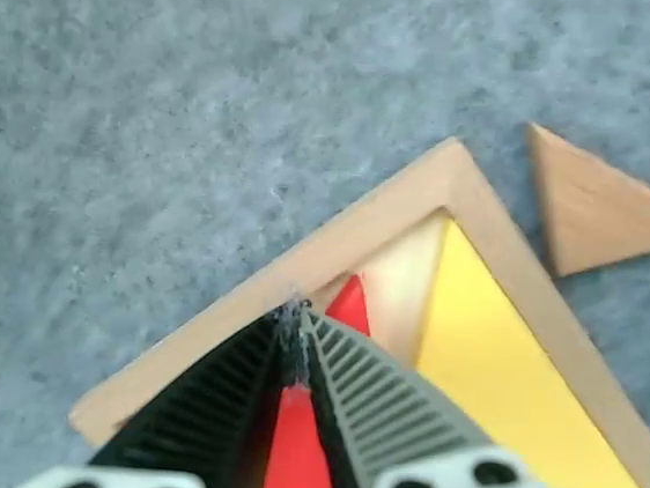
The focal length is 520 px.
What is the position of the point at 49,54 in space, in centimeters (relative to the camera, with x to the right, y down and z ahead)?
(-6.1, -4.2, 11.6)

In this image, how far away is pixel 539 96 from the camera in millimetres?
111

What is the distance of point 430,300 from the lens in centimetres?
12.0

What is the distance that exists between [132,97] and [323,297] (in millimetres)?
63

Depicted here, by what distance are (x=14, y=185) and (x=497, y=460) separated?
0.398 feet

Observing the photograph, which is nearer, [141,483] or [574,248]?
[141,483]

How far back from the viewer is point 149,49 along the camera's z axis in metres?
0.114

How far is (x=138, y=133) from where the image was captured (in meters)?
0.120

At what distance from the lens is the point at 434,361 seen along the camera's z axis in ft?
0.410

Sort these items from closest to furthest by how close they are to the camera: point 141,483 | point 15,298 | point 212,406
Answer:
1. point 141,483
2. point 212,406
3. point 15,298

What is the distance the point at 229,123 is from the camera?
0.386ft

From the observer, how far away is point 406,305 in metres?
0.122

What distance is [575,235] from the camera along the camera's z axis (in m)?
0.112

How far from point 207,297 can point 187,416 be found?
0.046 metres

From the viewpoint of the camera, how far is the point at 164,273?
132 millimetres

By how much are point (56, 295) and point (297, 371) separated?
6.7 centimetres

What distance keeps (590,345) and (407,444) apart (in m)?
0.062

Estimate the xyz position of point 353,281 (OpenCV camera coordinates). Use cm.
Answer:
(0.7, 0.9, 12.1)

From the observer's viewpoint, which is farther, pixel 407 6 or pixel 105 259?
pixel 105 259

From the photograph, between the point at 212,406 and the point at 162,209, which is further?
the point at 162,209

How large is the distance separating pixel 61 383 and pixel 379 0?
0.423ft

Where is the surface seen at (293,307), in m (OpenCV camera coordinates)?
(-0.008, 0.015, 0.124)

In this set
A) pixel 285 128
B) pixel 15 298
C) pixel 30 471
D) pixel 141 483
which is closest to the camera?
pixel 141 483
